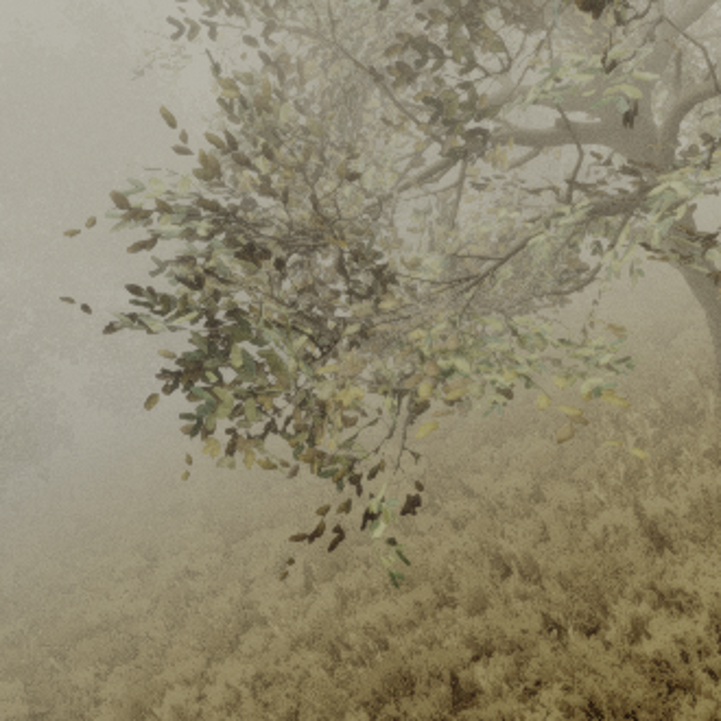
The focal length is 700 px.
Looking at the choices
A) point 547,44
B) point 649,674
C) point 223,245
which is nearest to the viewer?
point 649,674

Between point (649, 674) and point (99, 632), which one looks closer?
point (649, 674)

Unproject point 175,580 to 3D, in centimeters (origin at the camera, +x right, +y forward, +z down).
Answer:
(-322, 1276, 400)

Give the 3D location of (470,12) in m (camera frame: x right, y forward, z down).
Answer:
(0.97, 6.09, -2.85)

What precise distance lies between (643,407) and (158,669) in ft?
23.7

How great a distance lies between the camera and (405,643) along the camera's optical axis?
6921 millimetres

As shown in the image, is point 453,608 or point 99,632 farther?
point 99,632

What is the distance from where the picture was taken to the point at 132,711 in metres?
8.10

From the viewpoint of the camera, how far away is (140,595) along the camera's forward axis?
1283cm

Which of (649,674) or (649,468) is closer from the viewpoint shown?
(649,674)

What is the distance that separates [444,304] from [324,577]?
5.10m

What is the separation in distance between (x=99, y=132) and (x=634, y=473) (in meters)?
32.6

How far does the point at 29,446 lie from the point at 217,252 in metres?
24.4

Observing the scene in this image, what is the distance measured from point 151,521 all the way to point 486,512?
1087 centimetres

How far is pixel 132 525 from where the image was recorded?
17583 millimetres

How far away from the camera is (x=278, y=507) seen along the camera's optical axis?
46.4ft

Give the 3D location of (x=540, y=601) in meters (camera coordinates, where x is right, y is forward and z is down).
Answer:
(1.83, 6.66, 2.46)

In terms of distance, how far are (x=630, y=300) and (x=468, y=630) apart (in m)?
13.2

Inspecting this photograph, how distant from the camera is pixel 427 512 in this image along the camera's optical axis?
34.6 feet

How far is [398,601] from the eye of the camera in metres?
7.58

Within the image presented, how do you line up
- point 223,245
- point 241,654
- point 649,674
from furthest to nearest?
point 241,654
point 223,245
point 649,674
